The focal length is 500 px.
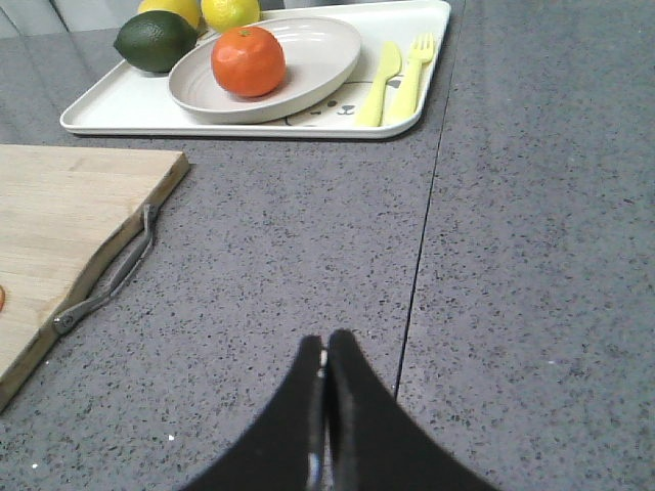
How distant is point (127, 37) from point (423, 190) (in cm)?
39.5

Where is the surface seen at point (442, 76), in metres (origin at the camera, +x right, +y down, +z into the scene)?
(0.113, -0.150, 0.483)

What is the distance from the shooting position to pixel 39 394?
296 mm

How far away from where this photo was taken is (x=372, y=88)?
0.47 meters

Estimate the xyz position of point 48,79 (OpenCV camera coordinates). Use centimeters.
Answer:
(-35.3, -19.8, 65.1)

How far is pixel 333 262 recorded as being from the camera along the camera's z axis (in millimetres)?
331

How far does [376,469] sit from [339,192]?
323mm

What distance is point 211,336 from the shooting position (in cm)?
30.5

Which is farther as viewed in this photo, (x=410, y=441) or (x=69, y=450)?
(x=69, y=450)

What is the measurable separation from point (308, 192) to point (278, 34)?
30.6 centimetres

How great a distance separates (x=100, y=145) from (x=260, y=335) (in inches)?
12.18

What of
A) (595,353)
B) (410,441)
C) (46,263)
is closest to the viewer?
(410,441)

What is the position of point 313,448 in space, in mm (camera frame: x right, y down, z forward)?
(-1, 30, 71)

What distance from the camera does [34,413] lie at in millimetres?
288

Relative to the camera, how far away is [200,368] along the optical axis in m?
0.29

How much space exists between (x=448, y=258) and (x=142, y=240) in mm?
217

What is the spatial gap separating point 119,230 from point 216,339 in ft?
0.42

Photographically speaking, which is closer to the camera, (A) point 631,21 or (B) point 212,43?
(A) point 631,21

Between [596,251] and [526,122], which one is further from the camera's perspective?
[526,122]

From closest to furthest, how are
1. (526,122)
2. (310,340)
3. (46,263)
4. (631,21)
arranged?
(310,340) < (46,263) < (526,122) < (631,21)

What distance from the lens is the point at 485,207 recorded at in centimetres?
34.3

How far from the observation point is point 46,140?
528mm

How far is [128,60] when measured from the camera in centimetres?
58.3
